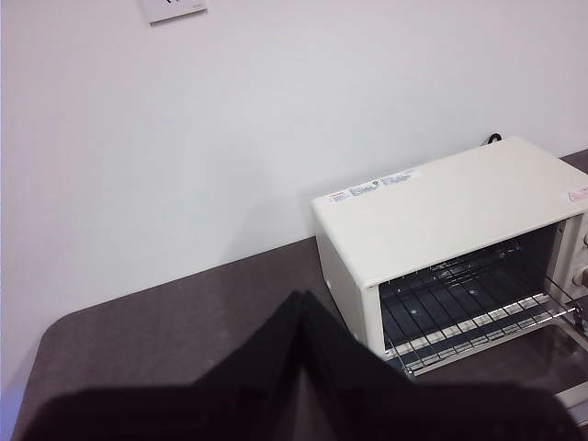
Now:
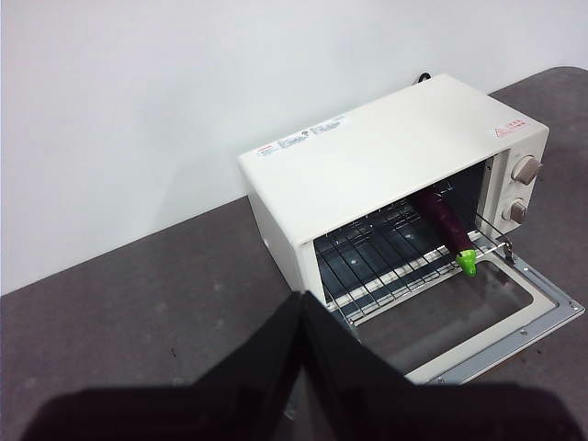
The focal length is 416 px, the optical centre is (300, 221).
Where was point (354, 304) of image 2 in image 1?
[414, 354]
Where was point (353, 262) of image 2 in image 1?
[414, 311]
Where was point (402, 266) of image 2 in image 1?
[466, 322]
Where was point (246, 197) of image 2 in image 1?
[314, 239]
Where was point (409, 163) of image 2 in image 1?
[478, 220]
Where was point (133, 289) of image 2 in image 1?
[200, 316]
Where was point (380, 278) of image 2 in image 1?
[442, 331]
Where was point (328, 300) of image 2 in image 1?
[387, 347]
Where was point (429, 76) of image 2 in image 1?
[500, 138]
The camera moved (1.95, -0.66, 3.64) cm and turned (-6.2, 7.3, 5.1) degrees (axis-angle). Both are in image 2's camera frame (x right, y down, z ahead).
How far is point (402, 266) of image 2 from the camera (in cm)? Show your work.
Match in image 1: (466, 322)
Lens distortion: small
Without the rotation = (466, 322) rotated by (6.2, -7.3, -5.1) degrees = (411, 260)
Shift in x = 411 - 402 = 9 px, too small to triangulate
Depth by eye: about 62.0 cm
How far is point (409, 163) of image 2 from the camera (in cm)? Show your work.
Match in image 1: (478, 220)
Lens distortion: small
Without the rotation = (478, 220) rotated by (6.2, -7.3, -5.1) degrees = (417, 163)
Shift in x = 417 - 409 = 8 px, too small to triangulate
Depth by eye: about 52.0 cm
